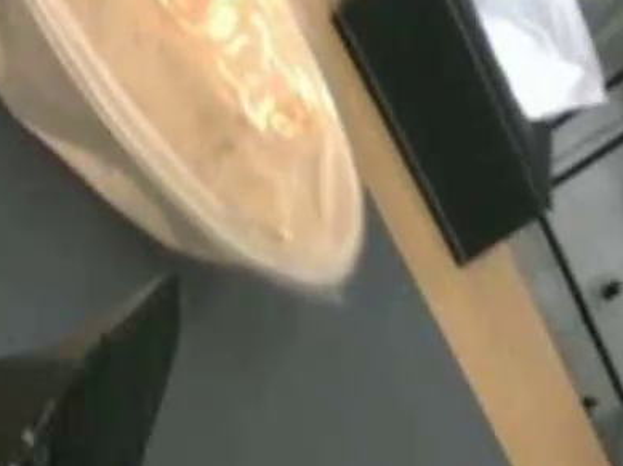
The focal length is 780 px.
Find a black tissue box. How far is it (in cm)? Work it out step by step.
Pixel: (444, 120)
Edges: (381, 115), (496, 61)
Apparent size = √((496 - 381)² + (115 - 61)²) = 127 px
True size ≈ 9.4 cm
Depth = focal length × true size / apparent size = 780 × 9.4 / 127 = 57.7 cm
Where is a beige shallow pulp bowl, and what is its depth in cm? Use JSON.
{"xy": [162, 50], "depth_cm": 34.6}
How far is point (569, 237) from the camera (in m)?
3.095
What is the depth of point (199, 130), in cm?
35.2
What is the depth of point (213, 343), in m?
0.366
